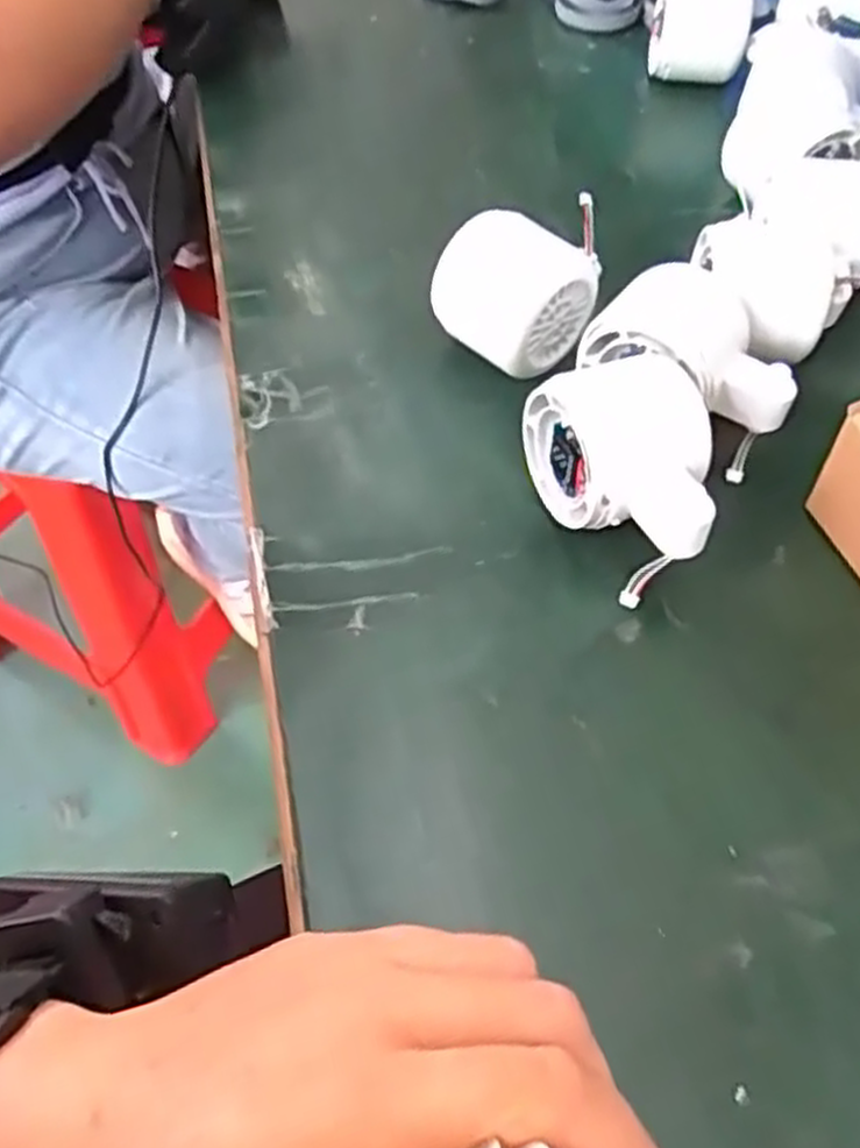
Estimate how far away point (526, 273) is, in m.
0.378
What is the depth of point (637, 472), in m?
0.319
